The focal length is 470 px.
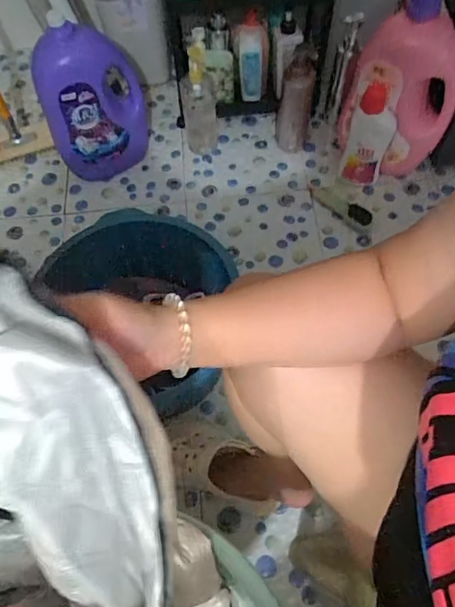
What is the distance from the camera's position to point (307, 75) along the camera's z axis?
1.080 m

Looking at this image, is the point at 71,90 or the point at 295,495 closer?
the point at 295,495

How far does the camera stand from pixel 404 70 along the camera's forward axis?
958 millimetres

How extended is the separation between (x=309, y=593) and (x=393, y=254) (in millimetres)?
623

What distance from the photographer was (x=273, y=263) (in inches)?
41.13

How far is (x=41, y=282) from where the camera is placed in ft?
2.700

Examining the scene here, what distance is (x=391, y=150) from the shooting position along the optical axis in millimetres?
1055

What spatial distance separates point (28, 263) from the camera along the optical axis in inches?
41.34

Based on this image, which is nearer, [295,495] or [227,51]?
[295,495]

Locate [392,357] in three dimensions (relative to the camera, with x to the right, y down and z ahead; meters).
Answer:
(0.138, 0.046, 0.400)

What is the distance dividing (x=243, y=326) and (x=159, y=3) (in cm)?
112.3

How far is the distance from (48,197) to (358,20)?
0.813 m

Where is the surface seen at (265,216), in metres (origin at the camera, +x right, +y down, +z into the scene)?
(0.087, -0.200, 1.089)

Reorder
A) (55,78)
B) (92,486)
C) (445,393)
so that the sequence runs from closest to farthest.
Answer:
(445,393)
(92,486)
(55,78)

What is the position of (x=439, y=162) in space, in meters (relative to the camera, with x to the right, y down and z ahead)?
(0.485, -0.322, 1.109)

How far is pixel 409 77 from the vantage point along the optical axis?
0.956 m

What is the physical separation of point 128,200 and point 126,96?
0.761 ft

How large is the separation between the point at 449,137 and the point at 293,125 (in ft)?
1.119

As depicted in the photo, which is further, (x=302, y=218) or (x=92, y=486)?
(x=302, y=218)

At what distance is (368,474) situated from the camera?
1.368 ft

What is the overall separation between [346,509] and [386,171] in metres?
0.853

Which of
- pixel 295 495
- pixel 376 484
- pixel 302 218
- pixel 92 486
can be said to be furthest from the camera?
pixel 302 218

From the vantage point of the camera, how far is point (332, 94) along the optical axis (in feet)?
3.735
